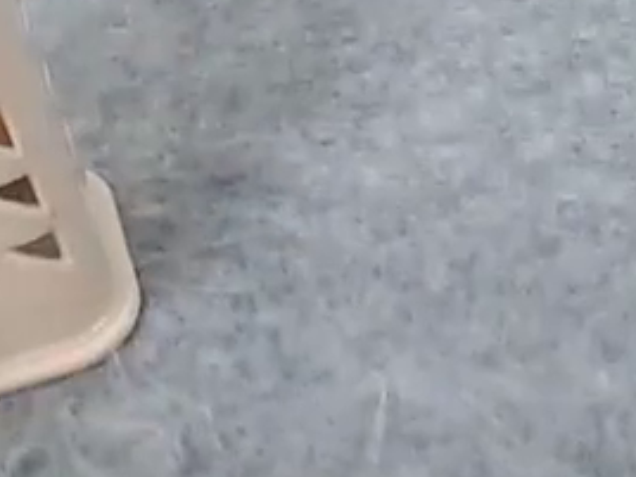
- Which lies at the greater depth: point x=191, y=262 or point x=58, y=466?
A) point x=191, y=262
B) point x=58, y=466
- A
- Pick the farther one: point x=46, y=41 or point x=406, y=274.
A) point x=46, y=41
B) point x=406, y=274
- A
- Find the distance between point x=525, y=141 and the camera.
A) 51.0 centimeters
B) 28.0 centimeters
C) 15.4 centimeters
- B
